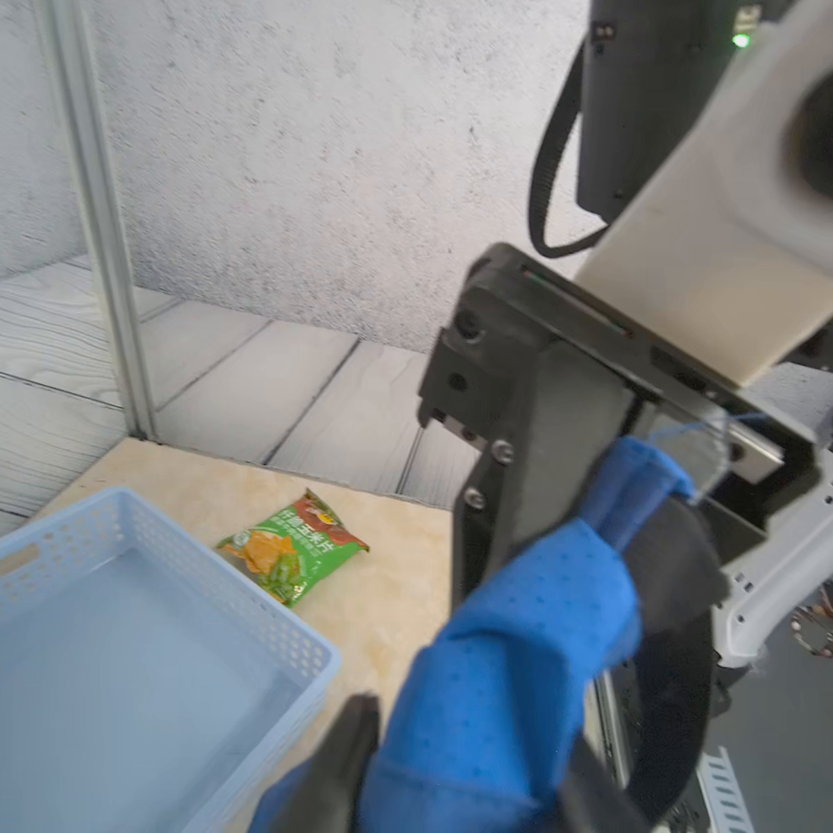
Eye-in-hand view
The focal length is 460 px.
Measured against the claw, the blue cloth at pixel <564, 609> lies right.
